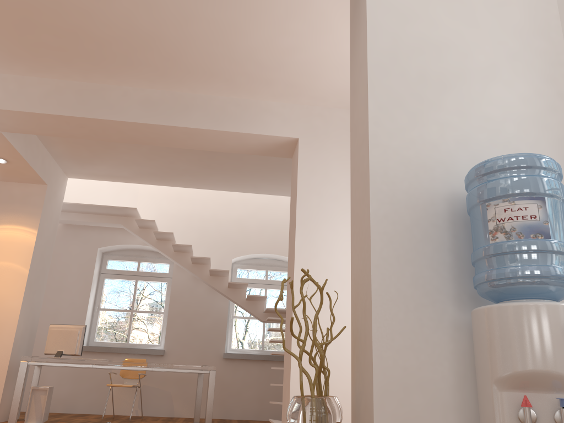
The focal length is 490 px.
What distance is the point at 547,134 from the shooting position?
249 cm

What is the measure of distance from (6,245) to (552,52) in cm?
638

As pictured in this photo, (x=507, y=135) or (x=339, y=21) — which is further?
(x=339, y=21)

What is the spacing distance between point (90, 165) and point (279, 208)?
3.43m

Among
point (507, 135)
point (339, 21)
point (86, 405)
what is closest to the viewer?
point (507, 135)

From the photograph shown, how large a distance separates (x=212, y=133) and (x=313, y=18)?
1637 millimetres

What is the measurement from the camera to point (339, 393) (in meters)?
4.30

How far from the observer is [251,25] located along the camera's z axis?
4.07 metres

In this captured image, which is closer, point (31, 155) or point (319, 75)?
point (319, 75)

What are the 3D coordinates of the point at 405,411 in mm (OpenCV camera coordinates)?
(495, 803, 1963)

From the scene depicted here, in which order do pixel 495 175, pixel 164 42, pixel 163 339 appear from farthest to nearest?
pixel 163 339 → pixel 164 42 → pixel 495 175

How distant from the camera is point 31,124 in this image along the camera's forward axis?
16.5 feet

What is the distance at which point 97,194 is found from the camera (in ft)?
28.5

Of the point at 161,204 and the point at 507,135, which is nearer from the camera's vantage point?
the point at 507,135

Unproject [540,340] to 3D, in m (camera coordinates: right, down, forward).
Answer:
(0.88, 0.44, 1.67)

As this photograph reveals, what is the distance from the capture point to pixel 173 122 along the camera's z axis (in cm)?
495

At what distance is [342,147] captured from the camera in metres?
5.09

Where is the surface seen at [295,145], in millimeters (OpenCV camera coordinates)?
(145, -706, 5236)

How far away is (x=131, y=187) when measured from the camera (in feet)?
28.9

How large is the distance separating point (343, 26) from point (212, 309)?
556 cm

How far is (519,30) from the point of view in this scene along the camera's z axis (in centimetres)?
269

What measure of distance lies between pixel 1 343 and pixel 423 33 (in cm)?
593

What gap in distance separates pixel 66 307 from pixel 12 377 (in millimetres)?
2040
